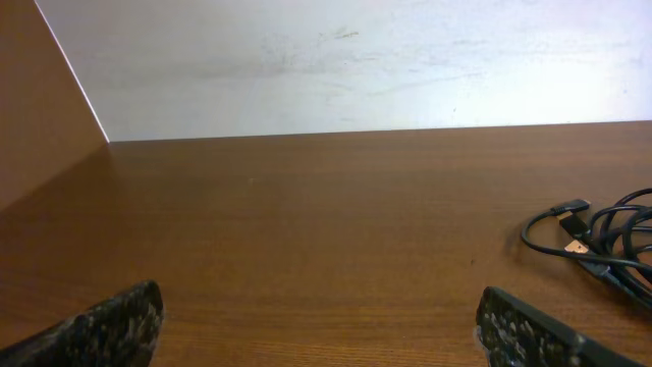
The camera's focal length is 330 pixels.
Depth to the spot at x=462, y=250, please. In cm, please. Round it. 34
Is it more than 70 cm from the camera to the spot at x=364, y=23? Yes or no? No.
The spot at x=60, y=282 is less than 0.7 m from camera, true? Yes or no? Yes.
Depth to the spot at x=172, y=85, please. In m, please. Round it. 0.63
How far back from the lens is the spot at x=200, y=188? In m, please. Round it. 0.51
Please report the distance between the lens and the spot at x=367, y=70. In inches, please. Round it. 23
